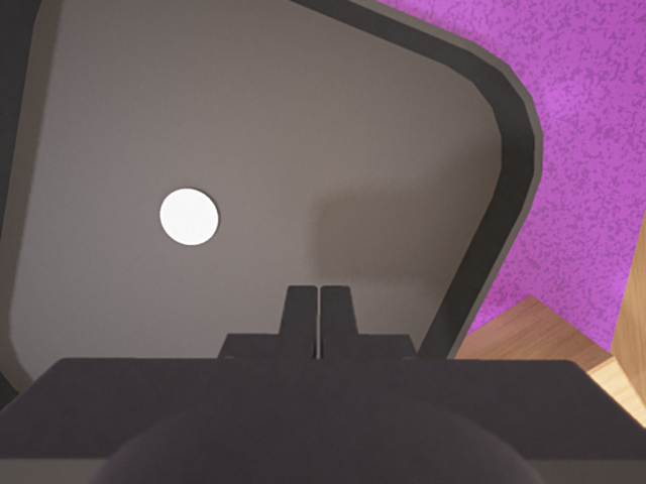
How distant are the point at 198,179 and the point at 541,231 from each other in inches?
5.45

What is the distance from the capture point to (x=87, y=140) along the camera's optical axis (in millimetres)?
144

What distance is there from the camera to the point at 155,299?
0.16 m

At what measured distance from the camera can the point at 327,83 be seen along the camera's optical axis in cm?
13.9

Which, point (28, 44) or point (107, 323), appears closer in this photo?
point (28, 44)

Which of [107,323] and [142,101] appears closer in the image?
[142,101]

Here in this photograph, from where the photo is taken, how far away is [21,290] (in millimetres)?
159

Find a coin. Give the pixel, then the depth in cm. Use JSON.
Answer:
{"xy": [189, 216], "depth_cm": 15.0}

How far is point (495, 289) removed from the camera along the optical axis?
0.16 metres

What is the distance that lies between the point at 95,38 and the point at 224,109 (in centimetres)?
4.9

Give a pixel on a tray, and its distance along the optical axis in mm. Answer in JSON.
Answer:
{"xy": [285, 161], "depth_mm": 146}

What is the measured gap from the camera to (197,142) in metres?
0.14

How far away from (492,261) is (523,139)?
0.04 metres

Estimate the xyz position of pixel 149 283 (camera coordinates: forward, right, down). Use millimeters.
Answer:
(159, -71, 17)

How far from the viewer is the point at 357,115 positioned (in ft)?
0.47

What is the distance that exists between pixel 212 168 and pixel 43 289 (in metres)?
0.09

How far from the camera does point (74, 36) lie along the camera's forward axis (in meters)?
0.14

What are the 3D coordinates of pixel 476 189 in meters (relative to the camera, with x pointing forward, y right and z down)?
(0.150, 0.060, -0.021)
